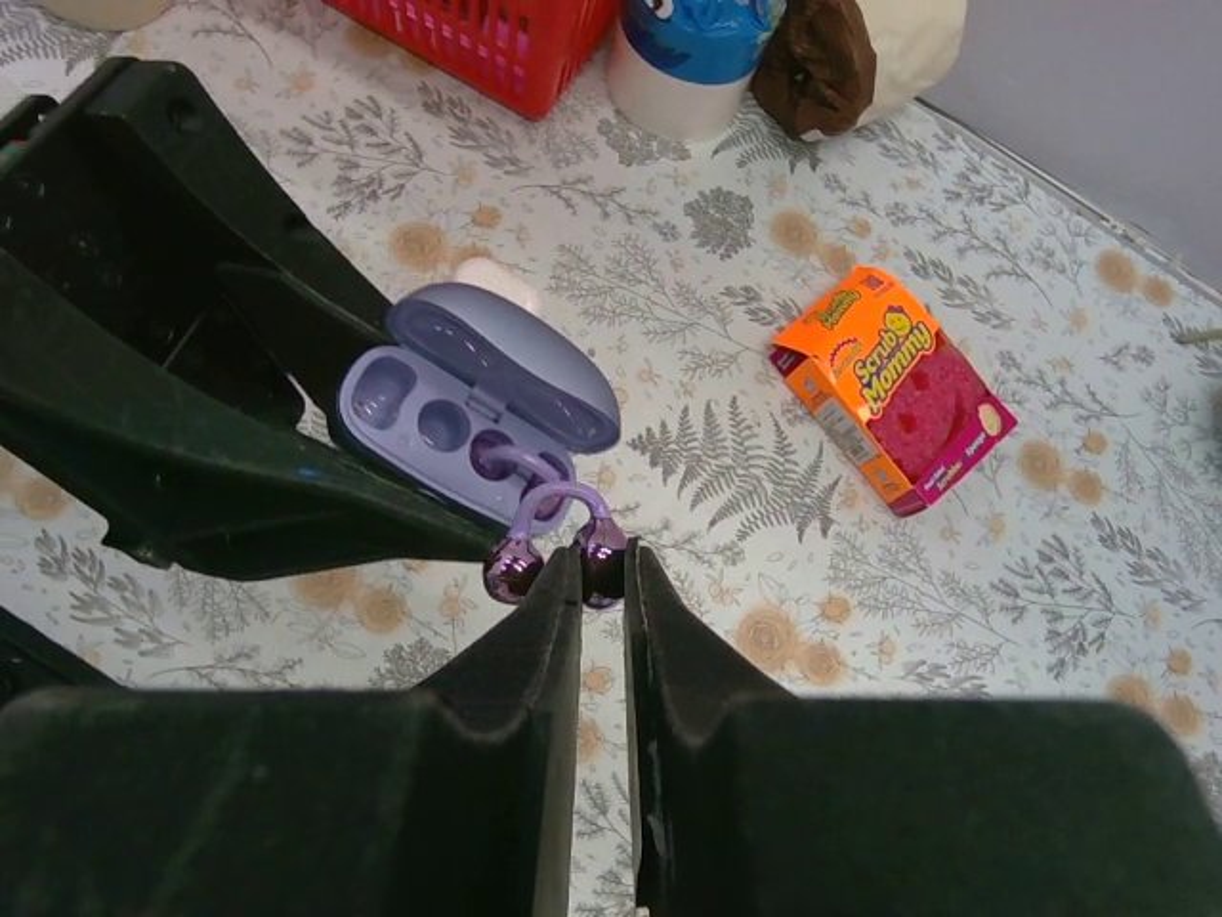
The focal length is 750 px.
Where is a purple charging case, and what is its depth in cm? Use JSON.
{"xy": [478, 377], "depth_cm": 18.1}
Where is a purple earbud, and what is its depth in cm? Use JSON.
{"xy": [510, 572], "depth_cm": 14.7}
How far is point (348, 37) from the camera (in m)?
0.567
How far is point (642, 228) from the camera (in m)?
0.569
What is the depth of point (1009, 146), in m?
0.659
